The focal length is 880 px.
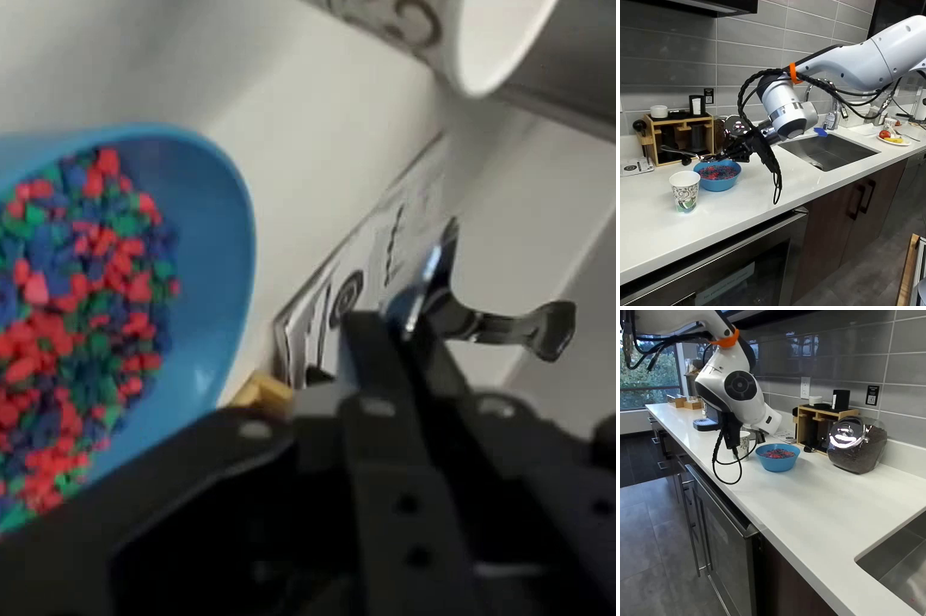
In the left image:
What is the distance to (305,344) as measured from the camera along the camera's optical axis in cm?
53.8

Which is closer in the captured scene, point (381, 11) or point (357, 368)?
point (357, 368)

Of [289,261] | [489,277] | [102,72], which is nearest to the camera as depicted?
[102,72]

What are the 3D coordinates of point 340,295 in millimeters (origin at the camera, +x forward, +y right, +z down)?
(558, 20, -8)

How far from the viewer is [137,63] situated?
0.943 feet

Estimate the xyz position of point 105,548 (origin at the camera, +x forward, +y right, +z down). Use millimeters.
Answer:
(94, -22, 26)

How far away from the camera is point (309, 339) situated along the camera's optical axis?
0.55m

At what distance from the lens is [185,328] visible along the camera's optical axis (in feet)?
0.97

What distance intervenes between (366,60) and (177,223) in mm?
217

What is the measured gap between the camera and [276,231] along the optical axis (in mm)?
449

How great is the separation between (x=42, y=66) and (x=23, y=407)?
101 millimetres

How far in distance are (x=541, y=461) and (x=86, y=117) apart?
208 mm

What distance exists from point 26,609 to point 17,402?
0.586 feet

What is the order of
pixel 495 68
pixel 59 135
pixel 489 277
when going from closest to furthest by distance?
pixel 59 135 < pixel 495 68 < pixel 489 277

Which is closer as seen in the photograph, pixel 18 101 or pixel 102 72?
pixel 18 101

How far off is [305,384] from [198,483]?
44.5 cm

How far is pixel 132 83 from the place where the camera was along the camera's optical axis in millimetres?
290

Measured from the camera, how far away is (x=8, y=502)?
0.26 meters

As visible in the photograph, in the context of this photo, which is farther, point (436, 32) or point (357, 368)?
point (436, 32)

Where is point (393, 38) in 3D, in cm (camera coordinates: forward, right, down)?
(21.2, 2.0, -6.5)

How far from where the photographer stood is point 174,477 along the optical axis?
0.351ft

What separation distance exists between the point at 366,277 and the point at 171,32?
31.7 centimetres

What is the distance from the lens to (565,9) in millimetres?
467
